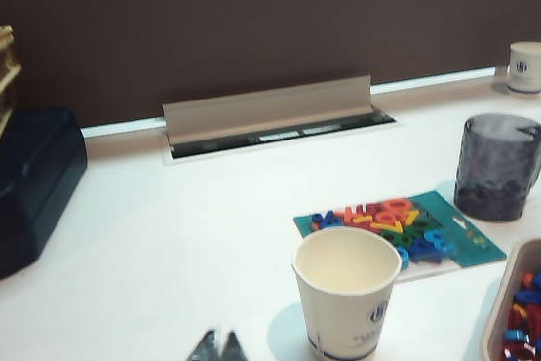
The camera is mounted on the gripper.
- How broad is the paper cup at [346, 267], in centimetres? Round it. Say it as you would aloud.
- Six centimetres.
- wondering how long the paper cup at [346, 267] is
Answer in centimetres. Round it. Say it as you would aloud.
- Ten centimetres.
